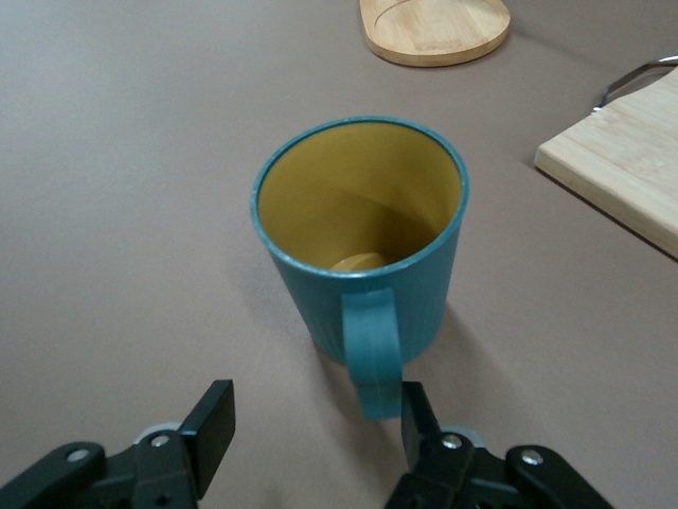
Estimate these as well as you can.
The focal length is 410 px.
Depth of the cup near (360, 223) from the viewer in mm?
224 millimeters
which one is more distant the spot at pixel (650, 215) or the spot at pixel (33, 304)
the spot at pixel (33, 304)
Would you say the spot at pixel (131, 228) lies more than 170 millimeters from where the camera is? Yes or no?
yes
Quick check: how far is the cup near (360, 223) from the spot at pixel (477, 216) in mm?
85 millimeters
what depth is the spot at pixel (141, 170) at
(Unit: mm)
336 millimeters
What's the distance from my viewpoint to the spot at pixel (477, 216) in mm?
262 millimeters
How far does the spot at pixel (49, 478) lie from the point of view of this shot in mm?
95 millimeters
